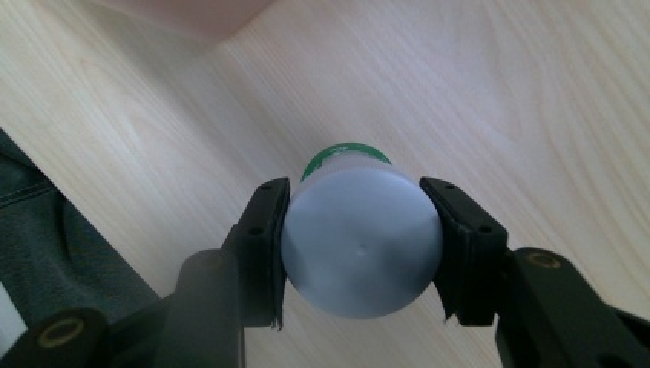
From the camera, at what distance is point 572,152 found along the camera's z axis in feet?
0.616

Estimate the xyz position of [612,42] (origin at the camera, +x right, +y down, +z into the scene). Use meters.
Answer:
(0.151, -0.074, 0.173)

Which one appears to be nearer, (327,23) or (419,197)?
(419,197)

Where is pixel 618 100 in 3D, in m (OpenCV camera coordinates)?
(0.160, -0.045, 0.180)

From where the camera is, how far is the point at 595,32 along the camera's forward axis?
0.567 feet

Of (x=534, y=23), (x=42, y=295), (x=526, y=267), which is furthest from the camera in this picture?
(x=42, y=295)

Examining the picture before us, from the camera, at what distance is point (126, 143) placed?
20.1 cm

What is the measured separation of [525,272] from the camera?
64 mm

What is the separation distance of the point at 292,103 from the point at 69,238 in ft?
0.886

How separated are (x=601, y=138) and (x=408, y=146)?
107mm

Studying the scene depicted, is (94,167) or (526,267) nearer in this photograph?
(526,267)

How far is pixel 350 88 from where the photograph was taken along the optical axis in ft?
0.613

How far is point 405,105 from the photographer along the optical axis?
187 millimetres

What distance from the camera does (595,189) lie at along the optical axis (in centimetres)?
19.2

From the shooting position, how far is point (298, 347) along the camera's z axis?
0.229m

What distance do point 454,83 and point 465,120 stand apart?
0.021 meters

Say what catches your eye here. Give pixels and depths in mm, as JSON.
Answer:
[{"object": "small bottle", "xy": [361, 241], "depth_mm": 81}]

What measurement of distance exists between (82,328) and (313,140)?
0.153 metres
